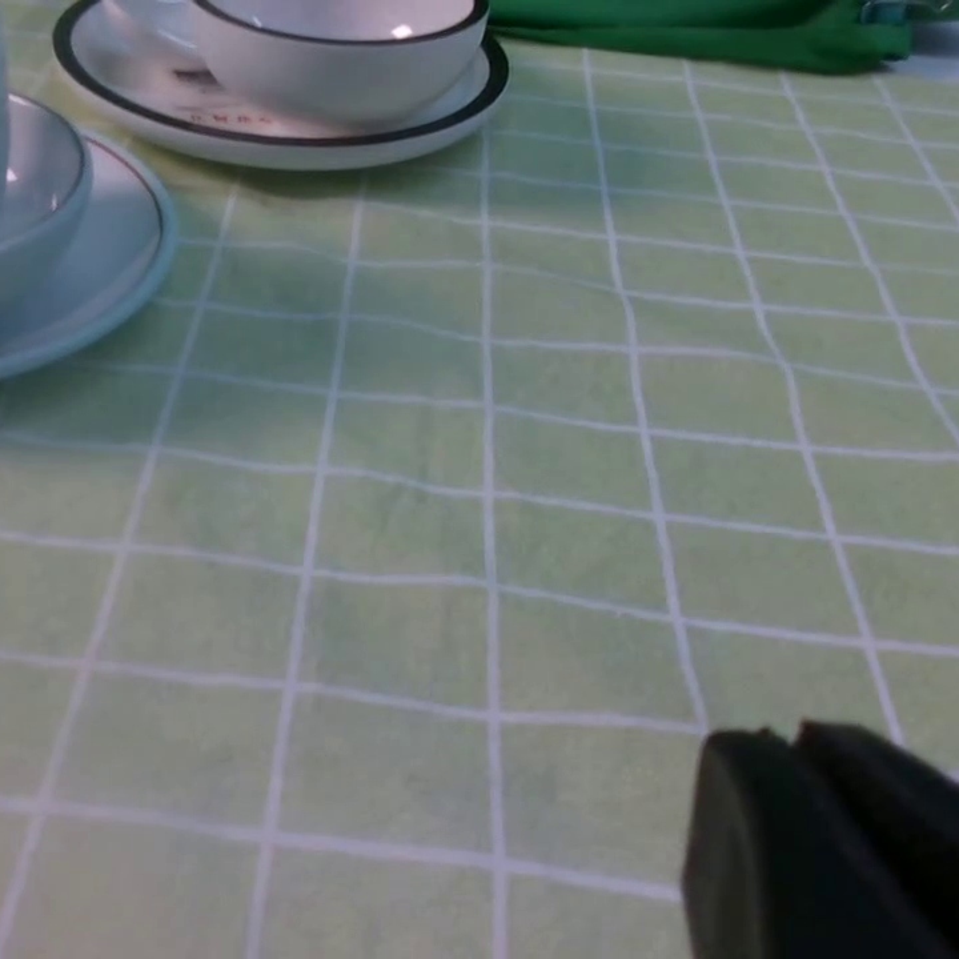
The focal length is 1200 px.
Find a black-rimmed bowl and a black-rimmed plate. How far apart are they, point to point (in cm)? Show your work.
Black-rimmed bowl: pixel (337, 53), depth ≈ 41.9 cm
Black-rimmed plate: pixel (325, 147), depth ≈ 44.7 cm
Gap across the image ≈ 2.4 cm
Depth gap = 44.7 - 41.9 = 2.8 cm
Straight-line distance = √(gap across the image² + depth gap²) = √(2.4² + 2.8²) = 3.7 cm
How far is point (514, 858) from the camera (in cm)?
25.2
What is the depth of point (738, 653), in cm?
30.0
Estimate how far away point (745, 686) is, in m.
0.292
